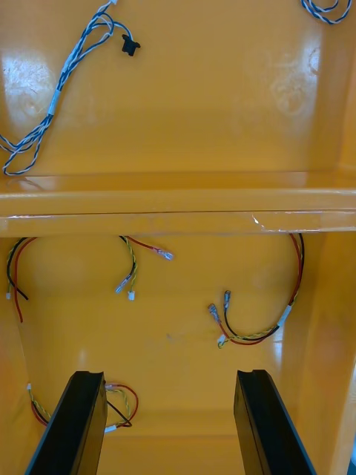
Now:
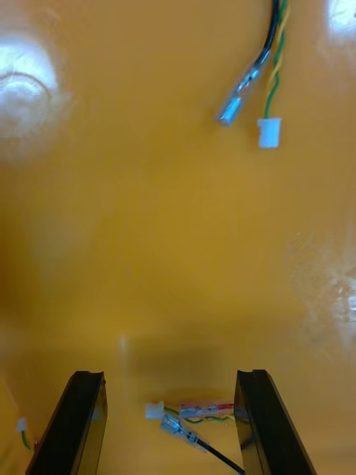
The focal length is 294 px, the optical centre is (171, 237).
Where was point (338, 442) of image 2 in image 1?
[161, 412]
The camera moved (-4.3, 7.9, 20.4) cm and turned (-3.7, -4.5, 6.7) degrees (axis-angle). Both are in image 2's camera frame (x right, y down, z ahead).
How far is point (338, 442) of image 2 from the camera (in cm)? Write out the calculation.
Same point in image 1: (161, 412)
Lens distortion: small
Corrected for the turn = (161, 412) rotated by (3.7, 4.5, -6.7) degrees = (203, 386)
Disparity in x = 203 - 338 = -135 px
Pixels from centre = 203 - 171 = 32 px
Depth = (focal length * move right - pixels from centre * move ahead) / disparity = (294 * (-4.3) - 32 * 20.4) / (-135) = (-1264.2 - 652.8) / (-135) = -1917 / (-135) = 14.2 cm
